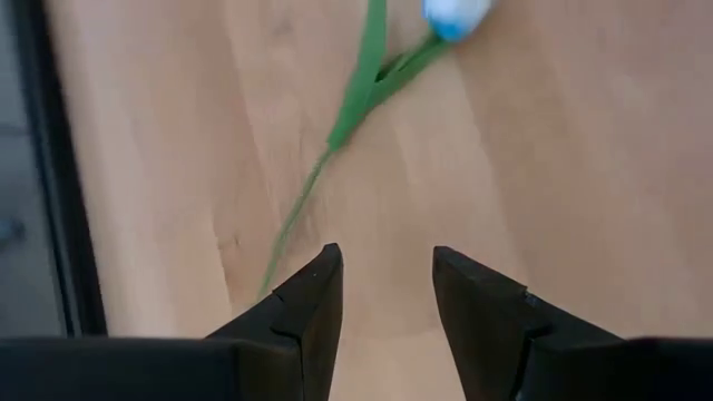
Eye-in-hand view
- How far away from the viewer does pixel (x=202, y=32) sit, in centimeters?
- About 27.3 centimeters.
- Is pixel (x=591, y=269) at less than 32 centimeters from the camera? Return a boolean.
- True
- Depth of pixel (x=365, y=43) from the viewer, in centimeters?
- About 21.5 centimeters.
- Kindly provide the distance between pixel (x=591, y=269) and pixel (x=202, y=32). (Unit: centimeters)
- About 30.6 centimeters.
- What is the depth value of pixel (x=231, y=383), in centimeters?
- About 3.6 centimeters.
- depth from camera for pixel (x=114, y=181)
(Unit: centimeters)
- About 28.8 centimeters.
